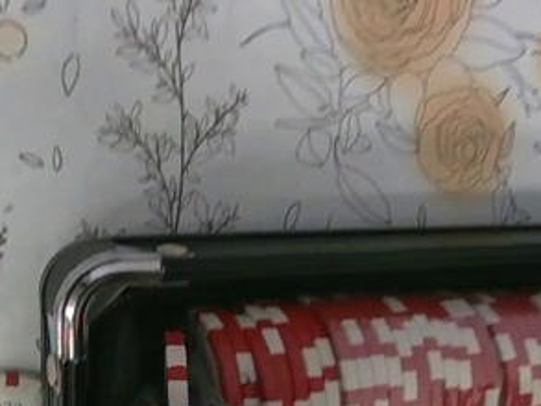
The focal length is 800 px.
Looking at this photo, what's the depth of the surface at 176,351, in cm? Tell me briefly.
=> The surface at 176,351 sits 14.2 cm from the camera.
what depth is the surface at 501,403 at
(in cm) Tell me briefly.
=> The surface at 501,403 appears at a camera distance of 16.7 cm.
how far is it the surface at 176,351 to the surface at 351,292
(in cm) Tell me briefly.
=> Measured in 3D, the distance from the surface at 176,351 to the surface at 351,292 is 4.5 cm.
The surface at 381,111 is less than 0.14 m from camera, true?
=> Nope.
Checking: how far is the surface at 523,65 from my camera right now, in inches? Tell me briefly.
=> The distance between the lens and the surface at 523,65 is 8.6 in.
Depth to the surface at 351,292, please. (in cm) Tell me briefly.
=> The range from the camera to the surface at 351,292 is 17.1 cm.
